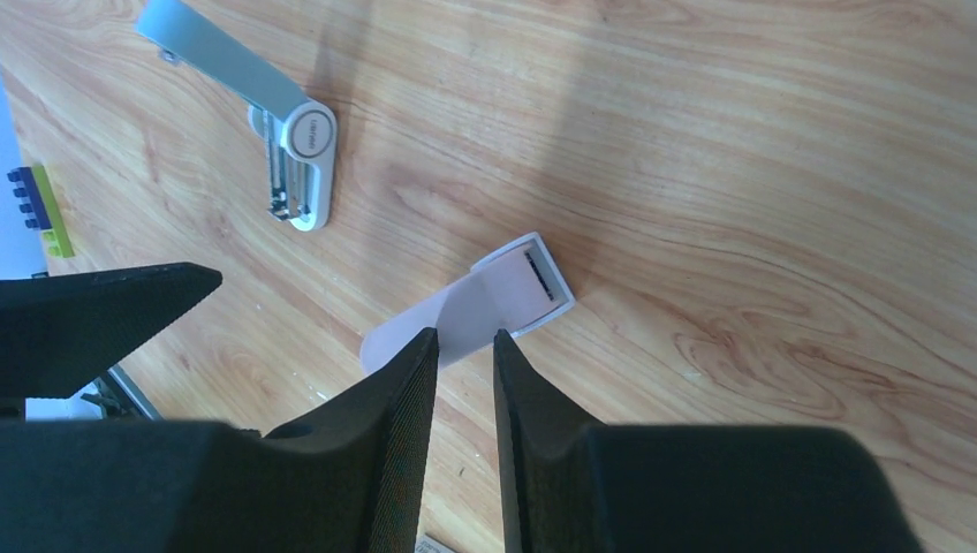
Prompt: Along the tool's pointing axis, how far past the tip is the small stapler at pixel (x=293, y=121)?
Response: roughly 9.3cm

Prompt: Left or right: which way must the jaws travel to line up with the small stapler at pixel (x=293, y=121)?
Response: left

